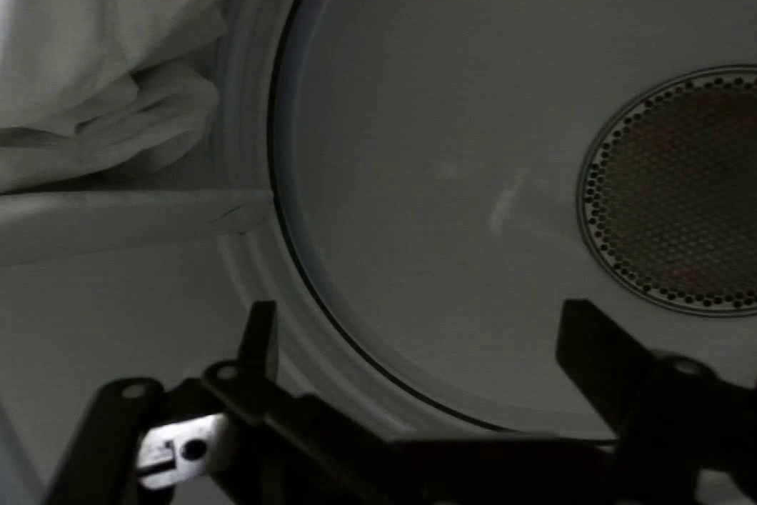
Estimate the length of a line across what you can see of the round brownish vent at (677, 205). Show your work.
Actual size ≈ 20.5 cm
Endpoints: (677, 78), (677, 309)
Size in pixels = 309 - 78 = 231 px
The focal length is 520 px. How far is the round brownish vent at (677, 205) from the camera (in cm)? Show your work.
Depth = focal length * actual size / size in pixels = 520 * 20.5 / 231 = 46.1 cm
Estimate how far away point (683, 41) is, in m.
0.44
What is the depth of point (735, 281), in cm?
46.4
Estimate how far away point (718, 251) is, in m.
0.47
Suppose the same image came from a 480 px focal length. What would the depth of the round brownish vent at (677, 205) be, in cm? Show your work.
Depth = focal length * actual size / size in pixels = 480 * 20.5 / 231 = 42.6 cm
